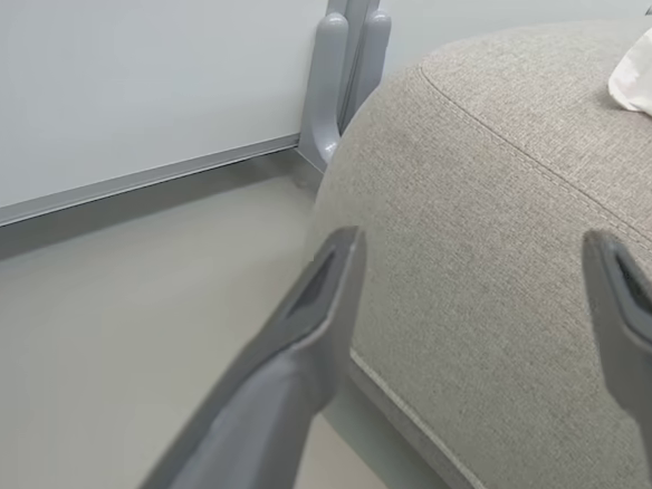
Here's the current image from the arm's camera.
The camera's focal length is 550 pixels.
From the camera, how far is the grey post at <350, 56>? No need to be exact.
26 inches.
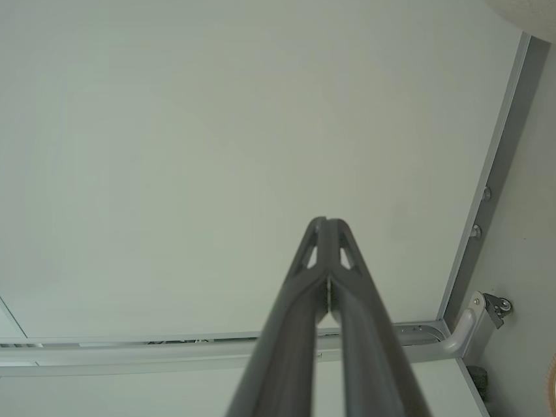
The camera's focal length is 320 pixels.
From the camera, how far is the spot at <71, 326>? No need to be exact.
36 inches.
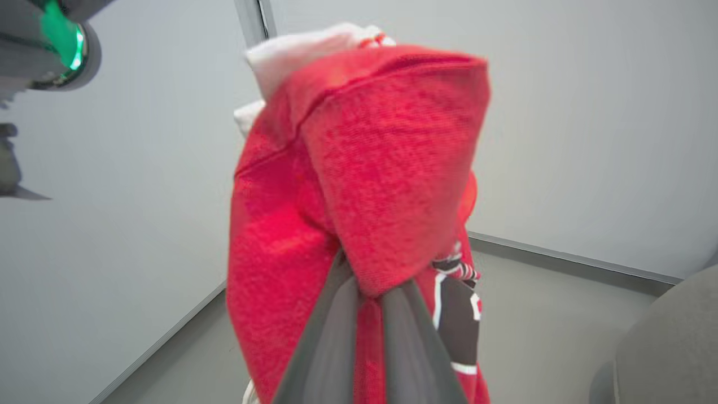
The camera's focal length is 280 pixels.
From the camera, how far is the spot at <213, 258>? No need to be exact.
24 inches.
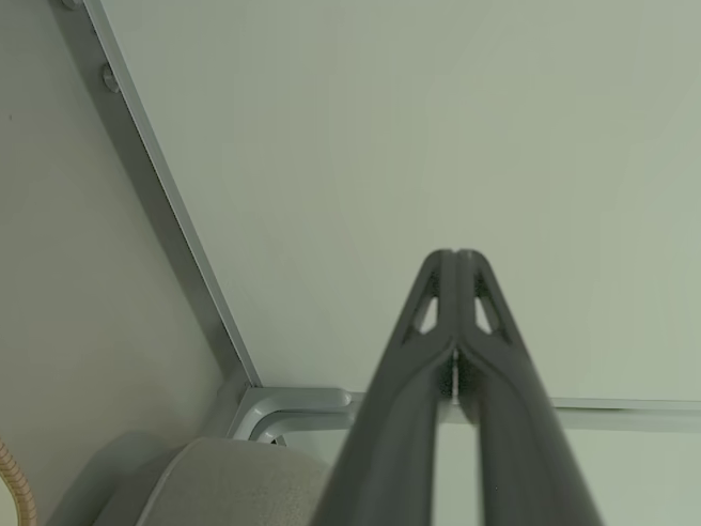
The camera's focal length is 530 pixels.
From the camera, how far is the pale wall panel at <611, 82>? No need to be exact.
19 inches.
